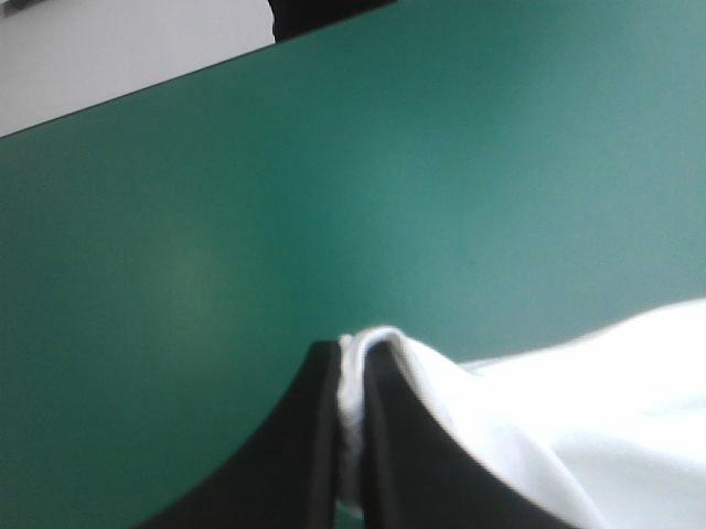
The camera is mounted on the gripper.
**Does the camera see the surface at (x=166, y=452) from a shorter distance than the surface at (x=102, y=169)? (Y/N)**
Y

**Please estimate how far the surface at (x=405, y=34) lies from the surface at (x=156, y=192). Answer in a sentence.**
My estimate is 7.0 inches.

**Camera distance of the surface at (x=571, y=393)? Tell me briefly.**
About 8.9 inches from the camera.

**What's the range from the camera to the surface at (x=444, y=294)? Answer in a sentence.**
The depth is 10.3 inches.

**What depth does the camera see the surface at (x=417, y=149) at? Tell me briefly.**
11.7 inches from the camera.

